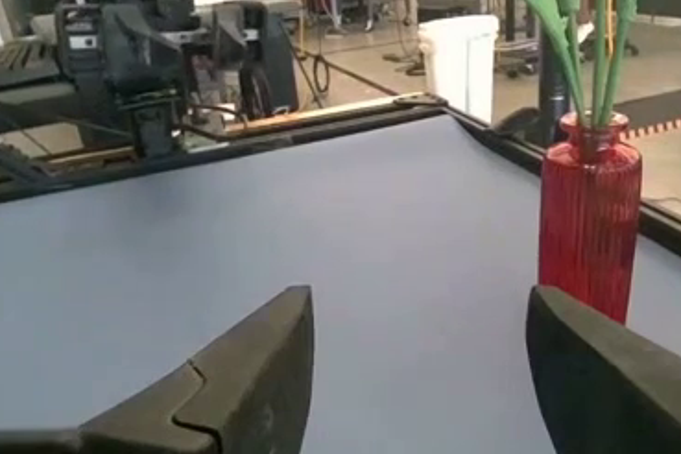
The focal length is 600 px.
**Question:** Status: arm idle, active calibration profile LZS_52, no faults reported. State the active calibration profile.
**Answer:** LZS_52

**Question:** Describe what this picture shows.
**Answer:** Two dark gripper fingers reach over a grey-blue tabletop with a red ribbed vase of green stems on the right, and a cluttered workspace with black equipment lies behind.

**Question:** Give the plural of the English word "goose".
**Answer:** Geese

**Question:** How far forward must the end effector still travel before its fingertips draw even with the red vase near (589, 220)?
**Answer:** ~197 mm

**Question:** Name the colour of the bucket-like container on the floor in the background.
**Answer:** White

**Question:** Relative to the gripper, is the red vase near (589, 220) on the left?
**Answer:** no

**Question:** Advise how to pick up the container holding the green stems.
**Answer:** Grip gently, keep it upright

